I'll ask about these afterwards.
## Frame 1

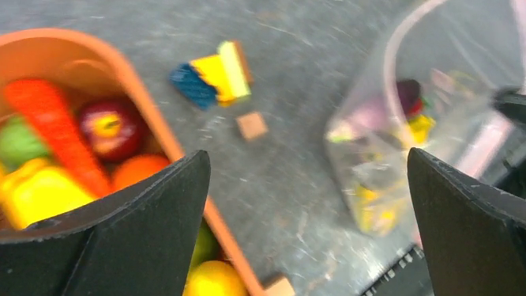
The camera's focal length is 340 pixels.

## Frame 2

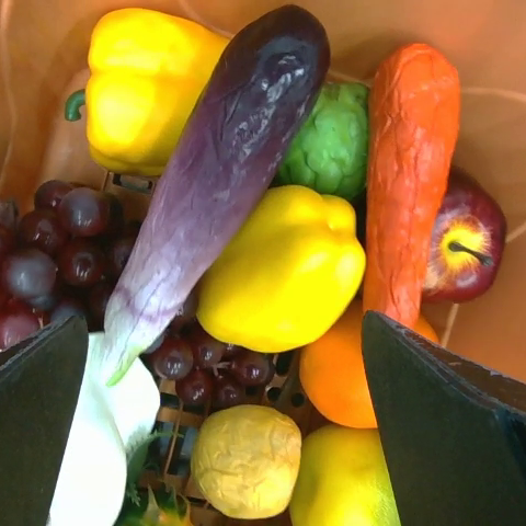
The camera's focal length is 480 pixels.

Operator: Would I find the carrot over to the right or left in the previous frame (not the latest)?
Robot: left
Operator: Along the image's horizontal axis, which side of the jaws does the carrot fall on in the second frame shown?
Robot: right
